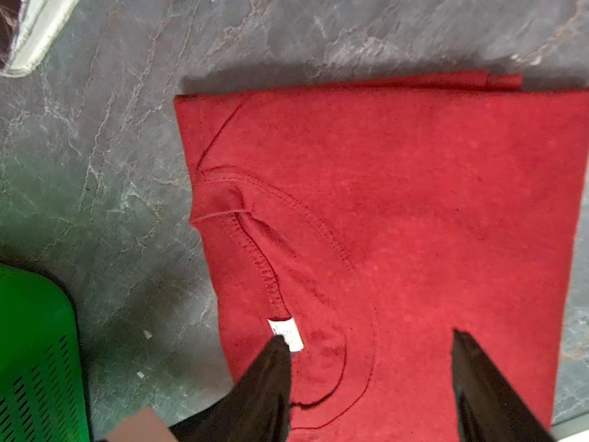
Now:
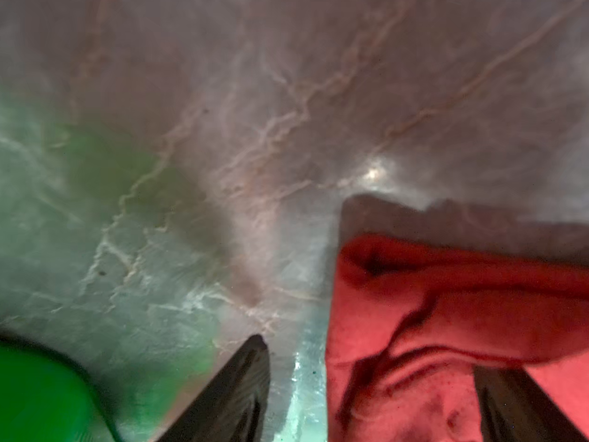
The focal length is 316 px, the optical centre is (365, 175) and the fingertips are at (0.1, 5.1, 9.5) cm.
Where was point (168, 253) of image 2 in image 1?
[112, 165]
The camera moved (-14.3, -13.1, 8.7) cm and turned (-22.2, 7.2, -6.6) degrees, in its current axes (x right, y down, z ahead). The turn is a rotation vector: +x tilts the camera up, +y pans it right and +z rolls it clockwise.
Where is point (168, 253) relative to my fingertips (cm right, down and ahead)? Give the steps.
Match in image 1: (112, 165)
Lens distortion: small
Without the rotation = (112, 165) rotated by (22.2, -7.2, 6.6) degrees = (12, -18)
Parallax in y = -18 - 253 = -271 px
Pixels from centre = -18 - 175 = -193 px
Depth = (focal length * move down - pixels from centre * move ahead) / parallax = (316 * (-13.1) - (-193) * 8.7) / (-271) = (-4139.6 - (-1679.1)) / (-271) = -2460.5 / (-271) = 9.1 cm
Right of the camera = (x - centre x) * depth / focal length = (168 - 365) * 9.1 / 316 = -5.7 cm
Down from the camera = (y - centre y) * depth / focal length = (253 - 175) * 9.1 / 316 = 2.2 cm
Offset = (right, down, depth) - fingertips = (-5.7, 2.2, 9.1) - (0.1, 5.1, 9.5) = (-5.8, -2.9, -0.4) cm
Between the fingers? no
